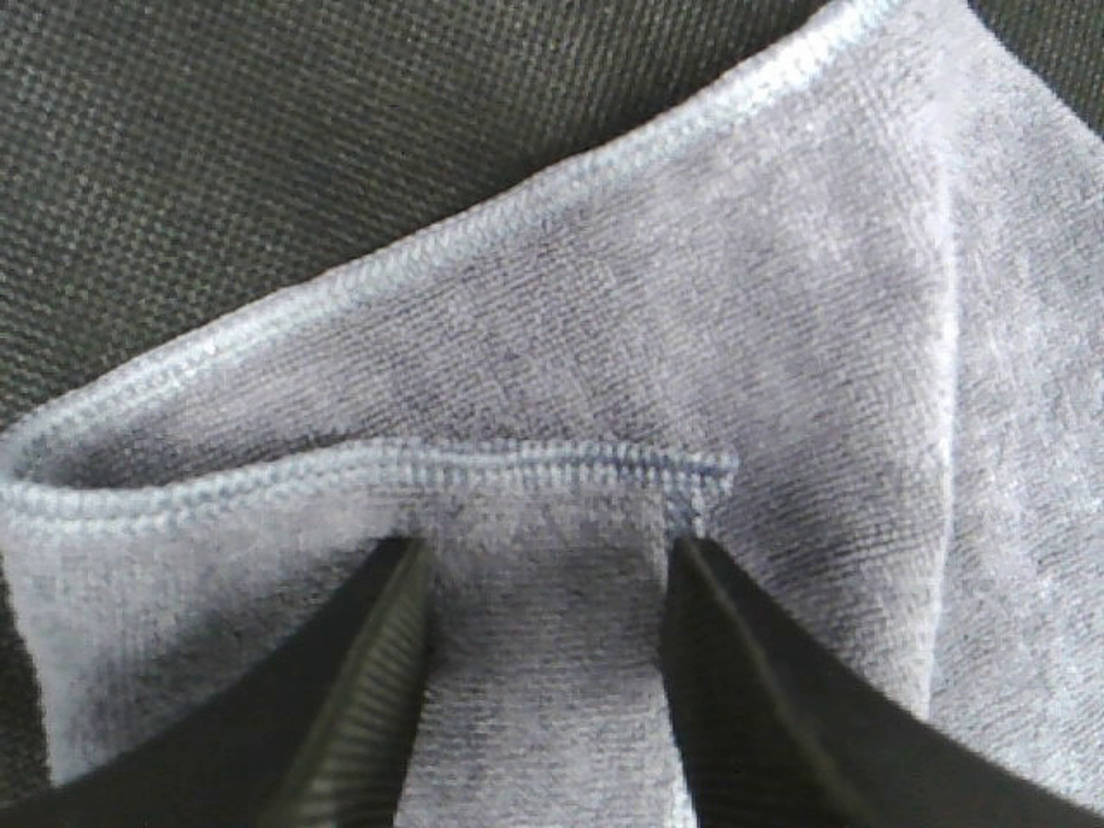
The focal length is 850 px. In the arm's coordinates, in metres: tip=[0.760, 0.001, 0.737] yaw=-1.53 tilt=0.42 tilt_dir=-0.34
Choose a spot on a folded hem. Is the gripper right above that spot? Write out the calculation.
Folded hem: pixel (518, 463)
Spot straight below the gripper: (542, 592)
Gap right in the image ≈ -0.004 m
Gap up in the image ≈ 0.019 m
Image right, in the arm's axes = (cos(yaw), sin(yaw)) = (cos(-1.53), sin(-1.53)) = (0.041, -0.999)
Image up, in the arm's axes = (-sin(yaw), cos(yaw)) = (0.999, 0.041)
Move = gap right · image right + gap up · image up = -0.004 · (0.041, -0.999) + 0.019 · (0.999, 0.041) = (0.019, 0.005) m
Goal = tip + move = (0.760, 0.001) + (0.019, 0.005) = (0.779, 0.006) m
Distance to move = √(0.019² + 0.005²) = 0.01965 m
Lined up (within 0.02 m)? 0.01965 < 0.02, so yes
